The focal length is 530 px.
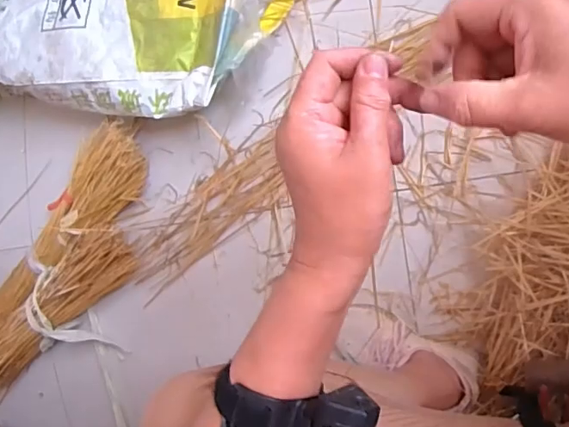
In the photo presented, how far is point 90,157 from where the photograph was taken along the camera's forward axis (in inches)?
33.98

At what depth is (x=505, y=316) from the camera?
1.997 ft

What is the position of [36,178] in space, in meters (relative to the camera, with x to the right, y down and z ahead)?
(-0.541, -0.068, 1.051)

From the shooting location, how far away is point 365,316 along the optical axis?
71.9 cm

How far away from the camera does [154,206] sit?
2.906ft

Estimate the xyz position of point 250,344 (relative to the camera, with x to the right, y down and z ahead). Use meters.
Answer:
(-0.022, 0.076, 0.306)

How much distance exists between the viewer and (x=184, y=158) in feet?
2.868

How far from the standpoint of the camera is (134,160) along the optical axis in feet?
2.769

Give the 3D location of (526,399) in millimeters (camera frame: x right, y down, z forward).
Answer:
(240, 197, 481)

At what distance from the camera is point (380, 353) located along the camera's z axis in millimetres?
678

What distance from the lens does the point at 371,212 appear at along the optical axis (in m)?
0.272

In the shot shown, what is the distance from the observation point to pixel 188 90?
0.750 meters
